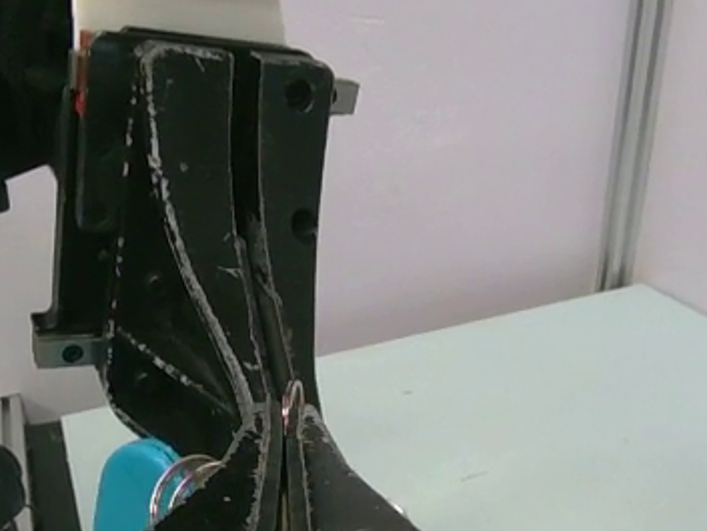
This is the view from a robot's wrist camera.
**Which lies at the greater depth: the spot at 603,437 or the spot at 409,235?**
the spot at 409,235

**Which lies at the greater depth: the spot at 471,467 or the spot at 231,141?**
the spot at 471,467

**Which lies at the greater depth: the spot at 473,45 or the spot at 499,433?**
the spot at 473,45

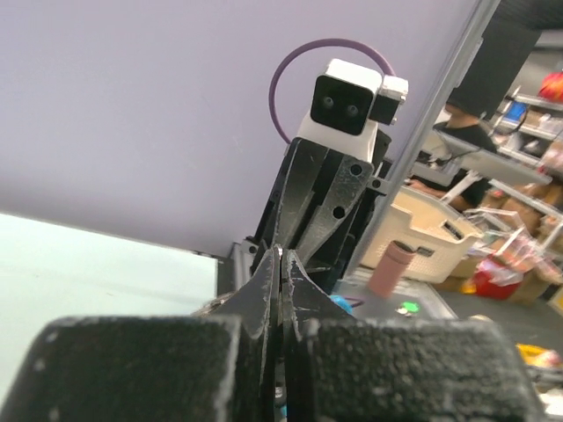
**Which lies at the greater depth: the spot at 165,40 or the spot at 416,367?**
the spot at 165,40

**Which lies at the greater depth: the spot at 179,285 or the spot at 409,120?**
the spot at 409,120

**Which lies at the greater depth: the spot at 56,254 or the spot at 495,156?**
the spot at 495,156

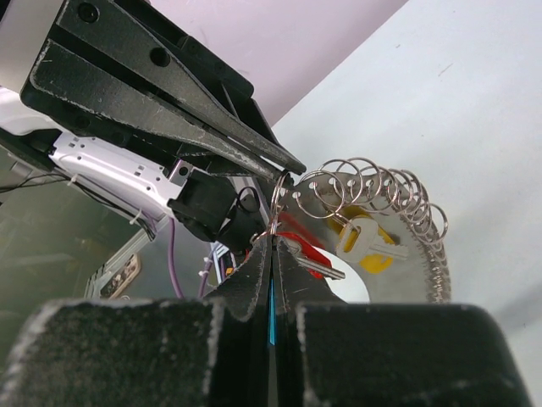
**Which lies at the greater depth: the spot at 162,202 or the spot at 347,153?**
the spot at 347,153

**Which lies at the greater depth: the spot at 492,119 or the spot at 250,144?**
the spot at 492,119

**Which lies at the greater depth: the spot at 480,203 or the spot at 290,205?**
the spot at 480,203

